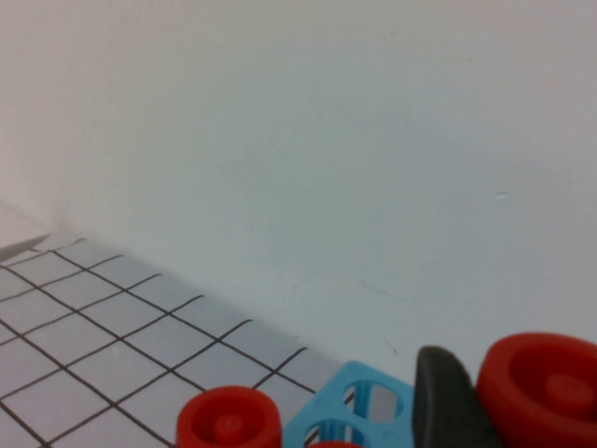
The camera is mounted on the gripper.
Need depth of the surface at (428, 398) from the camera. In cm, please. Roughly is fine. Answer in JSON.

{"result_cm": 9}

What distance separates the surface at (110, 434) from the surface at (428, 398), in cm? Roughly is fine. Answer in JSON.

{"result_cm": 21}

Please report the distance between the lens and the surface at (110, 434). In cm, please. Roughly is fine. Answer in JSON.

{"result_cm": 26}

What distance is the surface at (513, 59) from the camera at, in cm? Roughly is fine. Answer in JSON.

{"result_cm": 23}

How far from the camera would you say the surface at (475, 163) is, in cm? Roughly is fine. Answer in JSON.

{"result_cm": 24}

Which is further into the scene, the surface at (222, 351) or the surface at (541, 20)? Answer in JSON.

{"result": "surface at (222, 351)"}

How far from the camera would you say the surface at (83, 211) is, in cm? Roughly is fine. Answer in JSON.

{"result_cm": 45}

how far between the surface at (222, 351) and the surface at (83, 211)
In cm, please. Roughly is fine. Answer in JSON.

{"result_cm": 20}

